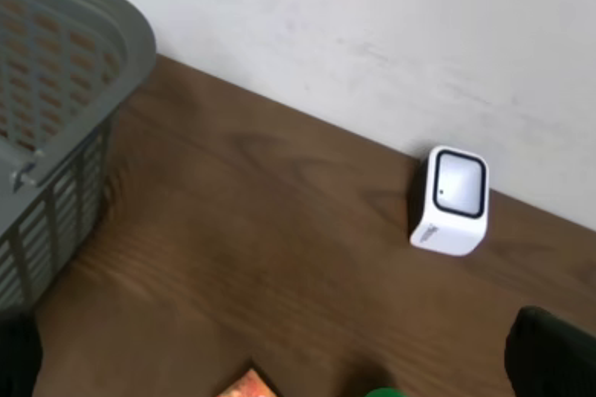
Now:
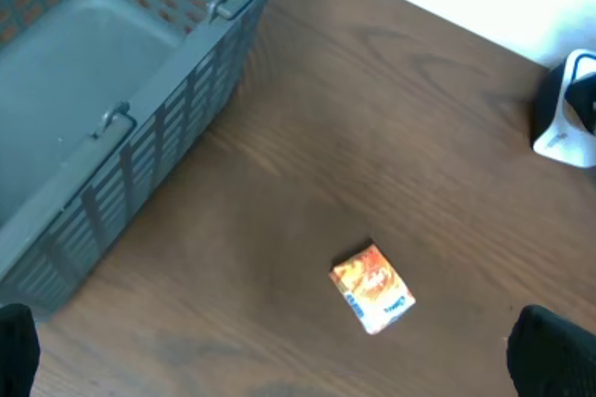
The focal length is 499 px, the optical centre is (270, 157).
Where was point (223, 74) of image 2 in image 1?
[68, 215]
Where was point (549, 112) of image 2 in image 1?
[419, 207]
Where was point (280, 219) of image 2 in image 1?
[154, 350]
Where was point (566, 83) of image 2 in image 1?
[430, 179]
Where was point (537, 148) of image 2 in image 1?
[413, 242]
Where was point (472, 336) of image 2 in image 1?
out of view
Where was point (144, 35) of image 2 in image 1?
[2, 164]
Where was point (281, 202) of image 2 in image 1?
[155, 331]
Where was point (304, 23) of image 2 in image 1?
[179, 135]
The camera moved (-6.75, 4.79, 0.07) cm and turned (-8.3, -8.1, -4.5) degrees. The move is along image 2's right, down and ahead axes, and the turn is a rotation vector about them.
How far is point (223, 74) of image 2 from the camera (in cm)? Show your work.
In image 1: (68, 215)
Lens distortion: small
Without the rotation = (68, 215) rotated by (8.3, 8.1, 4.5) degrees = (146, 129)
Parallax in x = 146 - 223 = -77 px
Pixels from centre = 146 - 270 = -124 px
Depth = (focal length * move right - pixels from centre * move ahead) / parallax = (499 * (-6.75) - (-124) * 0.07) / (-77) = (-3368.25 - (-8.68)) / (-77) = -3359.57 / (-77) = 43.6 cm
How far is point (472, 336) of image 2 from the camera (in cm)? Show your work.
In image 1: out of view, so can't triangulate
Estimated depth: about 51.6 cm
